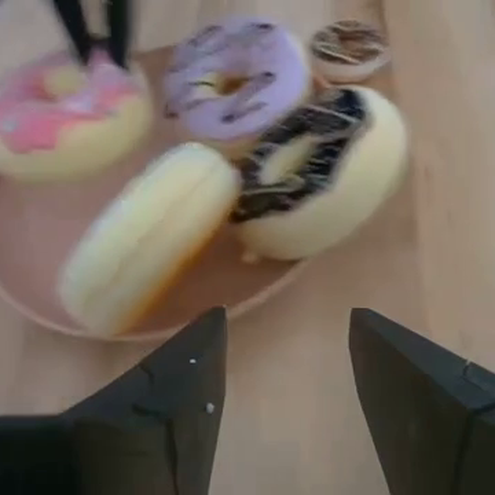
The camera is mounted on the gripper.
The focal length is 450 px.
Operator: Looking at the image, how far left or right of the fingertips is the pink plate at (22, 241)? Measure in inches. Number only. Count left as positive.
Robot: 5.1
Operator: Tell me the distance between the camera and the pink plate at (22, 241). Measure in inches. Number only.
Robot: 9.0
